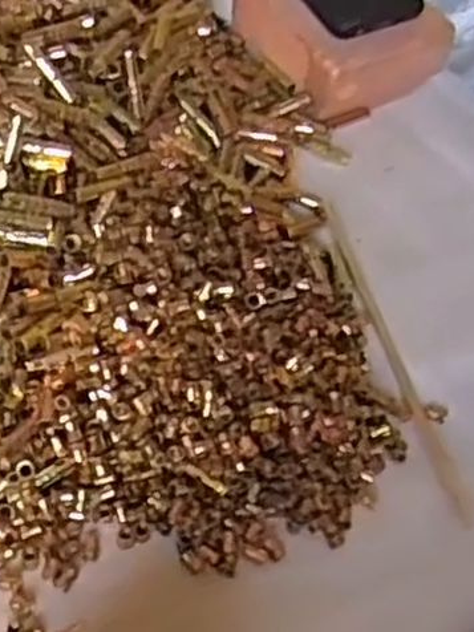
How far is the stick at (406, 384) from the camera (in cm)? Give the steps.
Opposite edges: (329, 202), (473, 516)
Physical size ≈ 20.7 cm
Size in the image = √((473 - 329)² + (516 - 202)²) = 345 px
Focal length ≈ 920 px
Distance = focal length × physical size / size in the image = 920 × 20.7 / 345 = 55.2 cm
